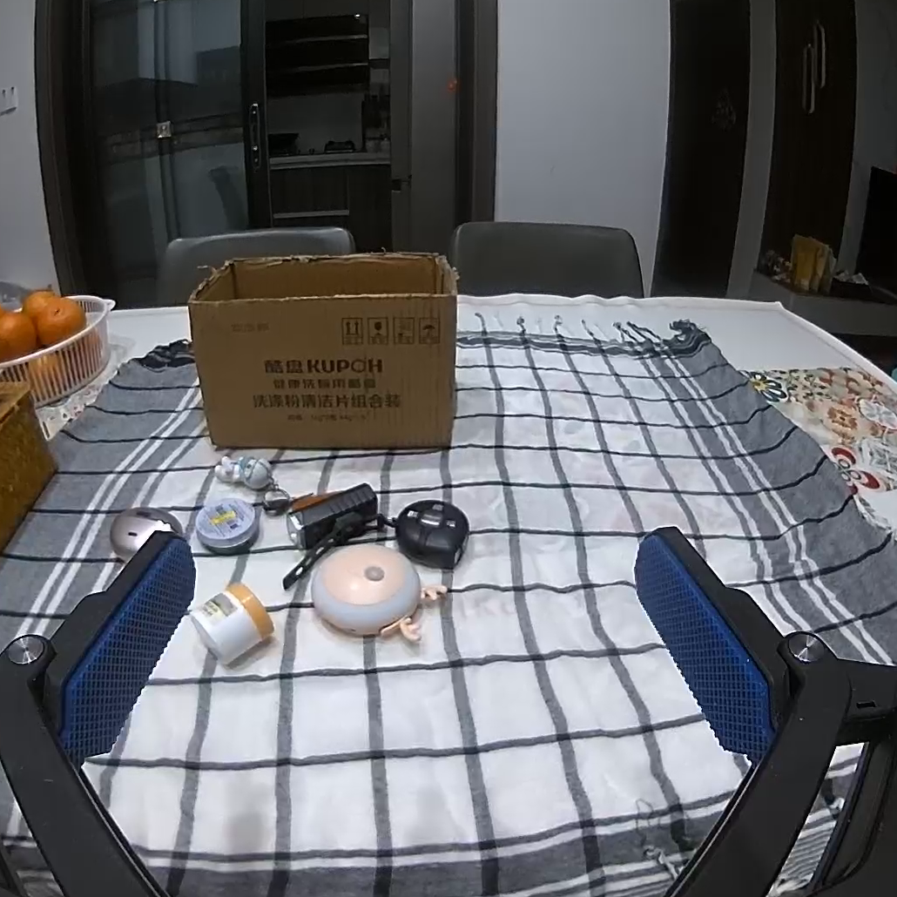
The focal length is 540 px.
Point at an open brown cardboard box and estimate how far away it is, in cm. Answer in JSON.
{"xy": [327, 373], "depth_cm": 46.0}
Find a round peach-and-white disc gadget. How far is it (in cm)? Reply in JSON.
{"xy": [368, 592], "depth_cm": 31.3}
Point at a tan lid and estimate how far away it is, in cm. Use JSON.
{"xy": [252, 611], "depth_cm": 29.1}
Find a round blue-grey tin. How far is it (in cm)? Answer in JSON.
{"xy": [225, 527], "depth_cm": 37.8}
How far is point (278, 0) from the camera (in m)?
2.889
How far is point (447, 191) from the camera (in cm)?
182.2
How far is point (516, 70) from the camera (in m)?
1.428
